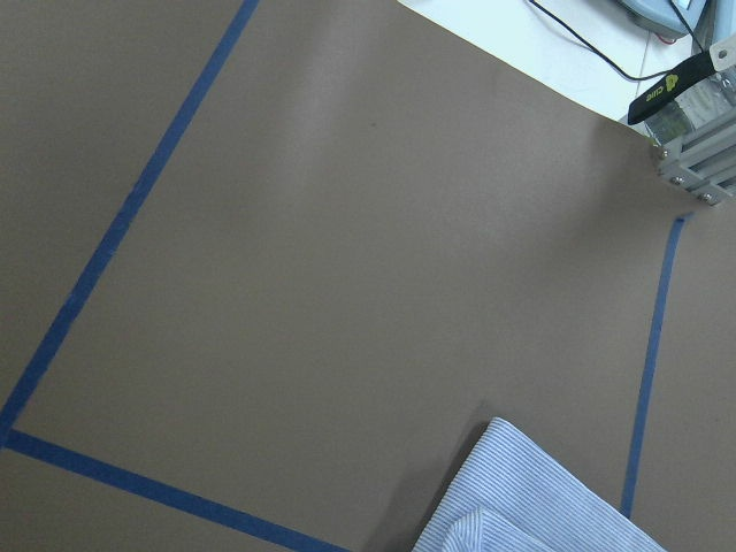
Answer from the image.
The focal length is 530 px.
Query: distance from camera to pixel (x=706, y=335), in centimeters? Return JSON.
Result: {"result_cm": 45.2}
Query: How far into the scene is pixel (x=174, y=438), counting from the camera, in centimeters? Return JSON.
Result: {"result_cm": 31.2}
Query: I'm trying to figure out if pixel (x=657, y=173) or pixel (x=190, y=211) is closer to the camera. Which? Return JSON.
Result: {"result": "pixel (x=190, y=211)"}
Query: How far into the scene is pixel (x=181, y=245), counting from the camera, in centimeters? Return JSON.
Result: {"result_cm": 34.1}
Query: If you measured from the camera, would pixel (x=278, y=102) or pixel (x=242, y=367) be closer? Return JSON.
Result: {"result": "pixel (x=242, y=367)"}
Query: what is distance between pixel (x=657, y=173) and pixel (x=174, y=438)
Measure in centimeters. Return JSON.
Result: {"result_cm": 44.8}
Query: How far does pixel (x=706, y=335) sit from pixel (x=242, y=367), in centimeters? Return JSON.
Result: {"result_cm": 38.4}
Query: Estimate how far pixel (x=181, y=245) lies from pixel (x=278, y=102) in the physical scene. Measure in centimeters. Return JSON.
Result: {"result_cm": 12.7}
